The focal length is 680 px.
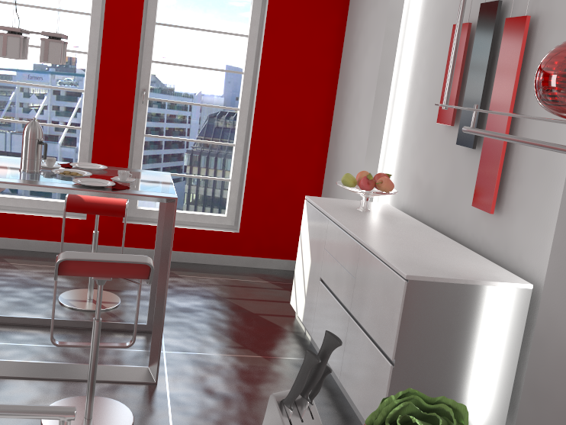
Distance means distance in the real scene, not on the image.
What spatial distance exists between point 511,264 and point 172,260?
3153 mm

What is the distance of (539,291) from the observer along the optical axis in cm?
319

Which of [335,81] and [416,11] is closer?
[416,11]

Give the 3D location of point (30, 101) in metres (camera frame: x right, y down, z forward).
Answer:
(-2.06, -0.91, 5.40)

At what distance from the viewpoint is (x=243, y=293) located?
5.22m

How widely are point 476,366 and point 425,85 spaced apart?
2110mm

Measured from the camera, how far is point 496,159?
11.6 feet

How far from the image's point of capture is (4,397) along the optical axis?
318cm

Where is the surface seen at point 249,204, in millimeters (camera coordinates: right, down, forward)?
(-288, -67, 5845)

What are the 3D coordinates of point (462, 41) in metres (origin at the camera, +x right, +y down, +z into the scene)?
(1.05, -1.00, 3.97)

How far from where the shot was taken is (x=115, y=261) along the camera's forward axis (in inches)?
107

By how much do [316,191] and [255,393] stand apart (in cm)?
263

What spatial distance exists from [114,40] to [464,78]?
279 centimetres

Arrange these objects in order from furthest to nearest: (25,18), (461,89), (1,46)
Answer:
(25,18)
(461,89)
(1,46)

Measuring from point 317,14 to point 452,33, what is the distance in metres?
1.77

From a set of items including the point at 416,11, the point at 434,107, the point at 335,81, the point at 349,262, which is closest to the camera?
the point at 349,262

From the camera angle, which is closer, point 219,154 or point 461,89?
point 461,89

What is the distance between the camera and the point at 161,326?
3488 mm

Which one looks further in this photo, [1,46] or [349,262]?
[349,262]

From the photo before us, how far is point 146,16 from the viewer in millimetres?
5451

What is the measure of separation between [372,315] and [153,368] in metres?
1.18

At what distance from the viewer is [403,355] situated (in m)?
3.05

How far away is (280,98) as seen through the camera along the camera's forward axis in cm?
570
